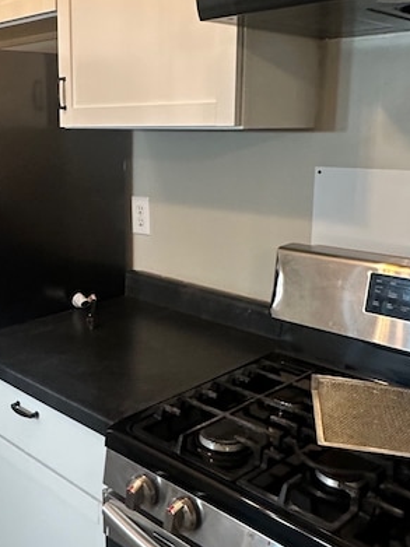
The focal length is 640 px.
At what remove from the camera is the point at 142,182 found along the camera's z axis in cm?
201

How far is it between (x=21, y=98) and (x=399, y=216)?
101 centimetres

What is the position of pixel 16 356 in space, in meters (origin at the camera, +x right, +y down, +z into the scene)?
(-0.48, 0.21, 1.56)

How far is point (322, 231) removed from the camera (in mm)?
1602

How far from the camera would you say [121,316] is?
1.89 meters

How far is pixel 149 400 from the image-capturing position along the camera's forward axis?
1354mm

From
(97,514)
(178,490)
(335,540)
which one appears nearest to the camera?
(335,540)

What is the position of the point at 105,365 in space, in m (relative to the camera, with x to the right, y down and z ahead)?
(-0.24, 0.22, 1.53)

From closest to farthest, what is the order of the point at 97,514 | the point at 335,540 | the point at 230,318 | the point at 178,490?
the point at 335,540 → the point at 178,490 → the point at 97,514 → the point at 230,318

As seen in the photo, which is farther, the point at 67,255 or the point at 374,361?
the point at 67,255

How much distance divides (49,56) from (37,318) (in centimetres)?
75

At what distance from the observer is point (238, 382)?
1455mm

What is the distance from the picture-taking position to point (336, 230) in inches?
62.1

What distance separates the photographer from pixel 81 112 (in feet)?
5.35

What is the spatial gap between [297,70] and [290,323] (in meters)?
0.59

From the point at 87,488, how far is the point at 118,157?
3.42 ft

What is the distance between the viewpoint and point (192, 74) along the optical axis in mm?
1376

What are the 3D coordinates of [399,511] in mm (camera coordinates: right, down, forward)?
(286, 355, 1010)

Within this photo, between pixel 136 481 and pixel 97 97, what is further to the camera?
pixel 97 97

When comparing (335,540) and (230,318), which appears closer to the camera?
(335,540)

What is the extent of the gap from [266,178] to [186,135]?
311mm

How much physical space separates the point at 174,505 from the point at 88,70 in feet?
3.49

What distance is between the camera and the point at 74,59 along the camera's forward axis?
161cm
